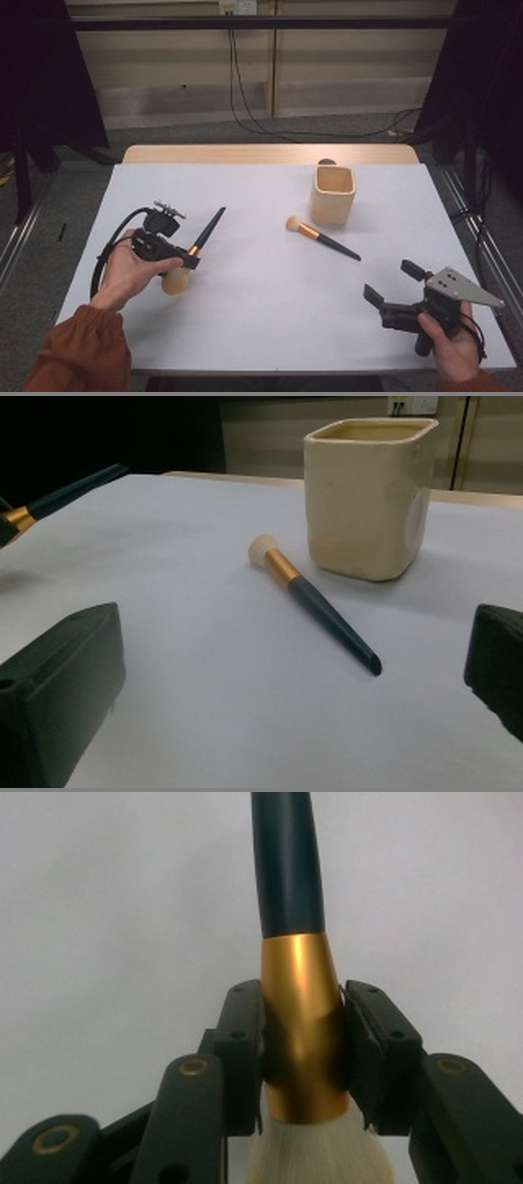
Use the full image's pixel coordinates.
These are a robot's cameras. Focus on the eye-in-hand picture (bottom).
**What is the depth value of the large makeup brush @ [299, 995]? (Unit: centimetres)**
7.7 cm

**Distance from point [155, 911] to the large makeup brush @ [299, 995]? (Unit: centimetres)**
10.0 cm

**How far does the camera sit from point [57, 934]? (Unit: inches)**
5.7 in

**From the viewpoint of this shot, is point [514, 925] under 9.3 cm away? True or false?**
false

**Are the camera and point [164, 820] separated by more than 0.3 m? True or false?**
false

